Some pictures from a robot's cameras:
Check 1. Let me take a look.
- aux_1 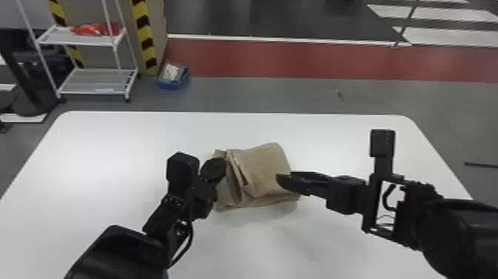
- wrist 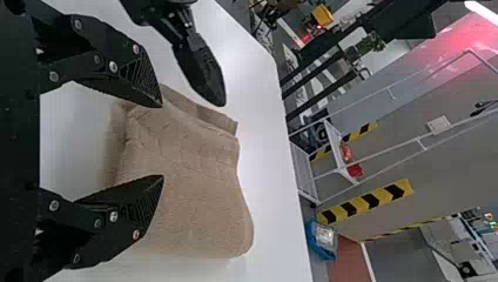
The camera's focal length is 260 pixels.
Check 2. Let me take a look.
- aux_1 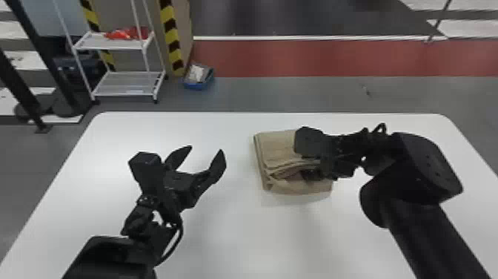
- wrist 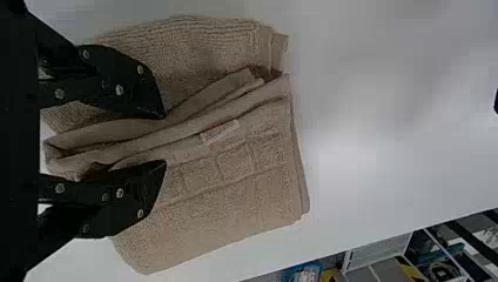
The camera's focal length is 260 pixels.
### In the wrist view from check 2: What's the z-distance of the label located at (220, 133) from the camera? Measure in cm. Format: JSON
{"value_cm": 19.7}

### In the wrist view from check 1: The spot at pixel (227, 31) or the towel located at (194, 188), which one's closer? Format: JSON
{"value": "towel located at (194, 188)"}

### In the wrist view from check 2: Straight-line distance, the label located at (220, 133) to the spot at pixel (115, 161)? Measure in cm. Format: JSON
{"value_cm": 7.9}

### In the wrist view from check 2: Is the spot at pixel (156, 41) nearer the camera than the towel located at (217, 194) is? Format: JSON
{"value": true}

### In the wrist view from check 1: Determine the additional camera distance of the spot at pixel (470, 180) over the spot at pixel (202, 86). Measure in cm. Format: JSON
{"value_cm": 146.3}

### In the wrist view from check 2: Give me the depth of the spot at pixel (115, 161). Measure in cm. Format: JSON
{"value_cm": 18.5}

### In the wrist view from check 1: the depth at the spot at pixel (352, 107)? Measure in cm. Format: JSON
{"value_cm": 252.6}

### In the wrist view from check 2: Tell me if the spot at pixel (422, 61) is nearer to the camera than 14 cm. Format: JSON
{"value": false}

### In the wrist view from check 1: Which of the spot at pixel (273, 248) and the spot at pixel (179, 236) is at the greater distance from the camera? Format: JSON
{"value": "spot at pixel (273, 248)"}

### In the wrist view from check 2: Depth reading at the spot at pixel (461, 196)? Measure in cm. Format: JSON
{"value_cm": 39.7}

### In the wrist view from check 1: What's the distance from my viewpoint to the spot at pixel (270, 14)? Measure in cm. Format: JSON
{"value_cm": 412.7}

